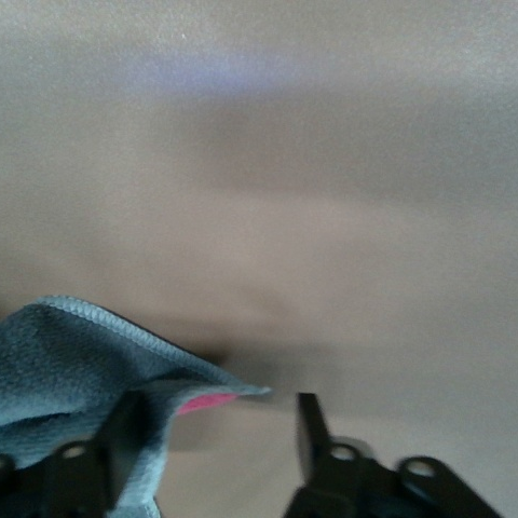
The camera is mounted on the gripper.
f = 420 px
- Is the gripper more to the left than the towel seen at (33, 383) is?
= no
